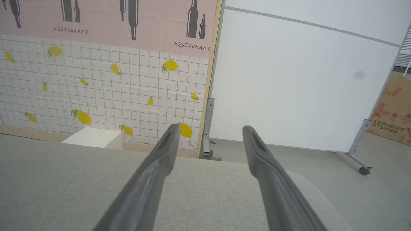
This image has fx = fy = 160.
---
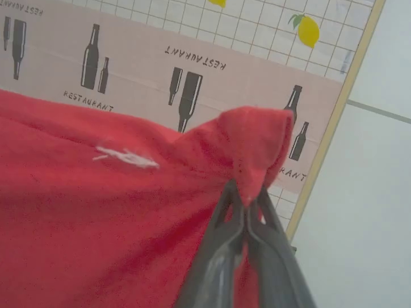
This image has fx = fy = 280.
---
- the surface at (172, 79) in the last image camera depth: 808 millimeters
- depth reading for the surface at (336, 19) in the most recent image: 686 millimeters
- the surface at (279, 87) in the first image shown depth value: 1028 millimeters
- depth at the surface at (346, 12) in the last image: 675 millimeters
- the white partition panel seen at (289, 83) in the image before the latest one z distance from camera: 1018 millimeters
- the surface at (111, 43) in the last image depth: 850 millimeters
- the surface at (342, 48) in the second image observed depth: 687 millimeters
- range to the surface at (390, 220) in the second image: 831 millimeters
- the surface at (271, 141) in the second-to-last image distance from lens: 1173 millimeters
